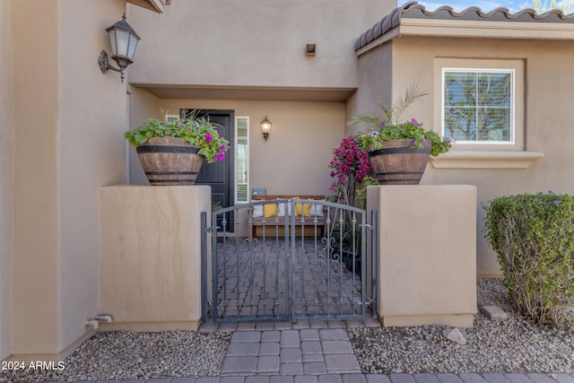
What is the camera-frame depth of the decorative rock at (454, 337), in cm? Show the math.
Edges: (442, 331), (466, 342)
Real span across the view: about 21.5 cm
Span in the image = sqrt((466 - 442)^2 + (342 - 331)^2) = 26 px
Focal length: about 300 px
Distance from the camera = focal length * real span / span in the image = 300 * 21.5 / 26 = 248.1 cm
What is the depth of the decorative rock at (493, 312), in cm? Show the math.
Edges: (480, 312), (507, 314)
Real span across the view: about 25.0 cm
Span in the image = sqrt((507 - 480)^2 + (314 - 312)^2) = 27 px
Distance from the camera = focal length * real span / span in the image = 300 * 25.0 / 27 = 277.8 cm
